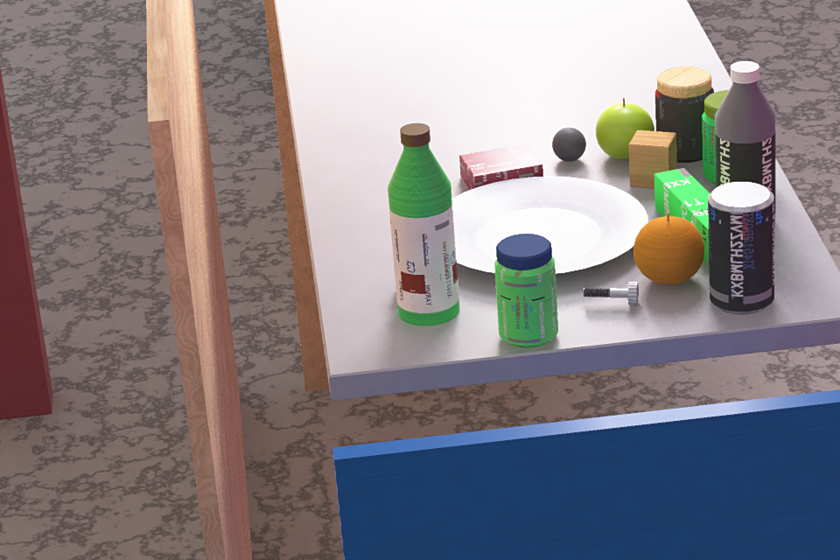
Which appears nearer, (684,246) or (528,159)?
(684,246)

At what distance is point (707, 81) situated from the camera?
9.148 ft

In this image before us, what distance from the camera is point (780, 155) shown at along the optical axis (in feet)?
16.369

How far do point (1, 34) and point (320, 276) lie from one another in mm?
3435

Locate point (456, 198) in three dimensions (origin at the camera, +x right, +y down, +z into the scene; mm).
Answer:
(41, -92, 2741)

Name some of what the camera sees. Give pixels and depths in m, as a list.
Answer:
- box (499,165): 2.785 m
- bottle (745,132): 2.592 m

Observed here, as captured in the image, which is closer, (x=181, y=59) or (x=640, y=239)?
(x=640, y=239)

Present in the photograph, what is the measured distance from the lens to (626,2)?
3.282 metres

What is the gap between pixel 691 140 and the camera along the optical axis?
2805mm

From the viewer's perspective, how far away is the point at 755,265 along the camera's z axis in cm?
246.7

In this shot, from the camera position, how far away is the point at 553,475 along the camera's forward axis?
209.2cm

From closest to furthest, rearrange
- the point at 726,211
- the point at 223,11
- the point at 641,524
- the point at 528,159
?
the point at 641,524 < the point at 726,211 < the point at 528,159 < the point at 223,11

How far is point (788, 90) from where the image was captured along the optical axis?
527.5cm

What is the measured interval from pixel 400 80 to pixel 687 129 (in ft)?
1.486

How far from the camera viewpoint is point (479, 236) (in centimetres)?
268.5

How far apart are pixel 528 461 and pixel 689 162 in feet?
2.703

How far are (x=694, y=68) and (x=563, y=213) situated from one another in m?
0.253

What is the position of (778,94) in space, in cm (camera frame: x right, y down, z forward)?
(77.0, -39.9, 526.2)
